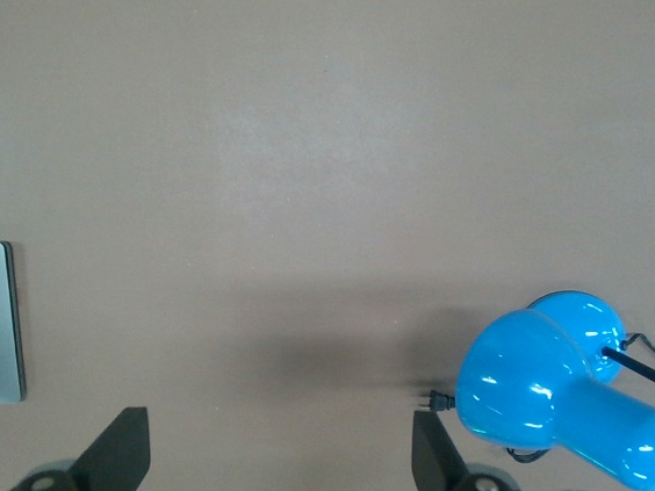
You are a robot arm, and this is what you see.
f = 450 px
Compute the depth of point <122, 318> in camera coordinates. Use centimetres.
56.4
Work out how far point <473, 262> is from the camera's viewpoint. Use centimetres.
55.8
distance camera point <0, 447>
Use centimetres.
57.9
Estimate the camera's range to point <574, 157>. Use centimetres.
54.6
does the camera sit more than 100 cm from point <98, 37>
nope
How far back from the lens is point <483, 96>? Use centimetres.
53.9
